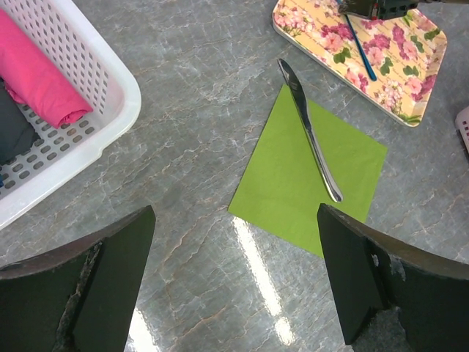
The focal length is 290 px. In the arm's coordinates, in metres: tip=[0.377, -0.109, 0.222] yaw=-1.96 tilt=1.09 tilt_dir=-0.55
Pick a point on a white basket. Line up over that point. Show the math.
White basket: at (54, 23)
Spot straight below the gripper: (189, 223)
Gap right in the picture ≈ -0.137 m
Gap up in the picture ≈ 0.178 m
Picture right, in the arm's axes = (cos(yaw), sin(yaw)) = (cos(-1.96), sin(-1.96)) = (-0.379, -0.925)
Picture up, in the arm's axes = (-sin(yaw), cos(yaw)) = (0.925, -0.379)
Move = gap right * picture right + gap up * picture up = -0.137 * (-0.379, -0.925) + 0.178 * (0.925, -0.379) = (0.217, 0.059) m
Goal = tip + move = (0.377, -0.109) + (0.217, 0.059) = (0.594, -0.050) m
Distance to move = sqrt(0.217^2 + 0.059^2) = 0.225 m
Lined up already (within 0.02 m)? 0.225 >= 0.02, so no
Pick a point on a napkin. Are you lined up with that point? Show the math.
Napkin: at (281, 192)
Spot straight below the gripper: (189, 223)
Gap right in the picture ≈ 0.122 m
Gap up in the picture ≈ 0.042 m
Picture right, in the arm's axes = (cos(yaw), sin(yaw)) = (cos(-1.96), sin(-1.96)) = (-0.379, -0.925)
Picture up, in the arm's axes = (-sin(yaw), cos(yaw)) = (0.925, -0.379)
Move = gap right * picture right + gap up * picture up = 0.122 * (-0.379, -0.925) + 0.042 * (0.925, -0.379) = (-0.007, -0.129) m
Goal = tip + move = (0.377, -0.109) + (-0.007, -0.129) = (0.370, -0.238) m
Distance to move = sqrt((-0.007)^2 + (-0.129)^2) = 0.129 m
Lined up (within 0.02 m)? 0.129 >= 0.02, so no
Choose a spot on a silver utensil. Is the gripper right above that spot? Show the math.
Silver utensil: at (292, 80)
Spot straight below the gripper: (189, 223)
Gap right in the picture ≈ 0.144 m
Gap up in the picture ≈ 0.206 m
Picture right, in the arm's axes = (cos(yaw), sin(yaw)) = (cos(-1.96), sin(-1.96)) = (-0.379, -0.925)
Picture up, in the arm's axes = (-sin(yaw), cos(yaw)) = (0.925, -0.379)
Move = gap right * picture right + gap up * picture up = 0.144 * (-0.379, -0.925) + 0.206 * (0.925, -0.379) = (0.136, -0.211) m
Goal = tip + move = (0.377, -0.109) + (0.136, -0.211) = (0.513, -0.320) m
Distance to move = sqrt(0.136^2 + (-0.211)^2) = 0.251 m
Lined up (within 0.02 m)? 0.251 >= 0.02, so no
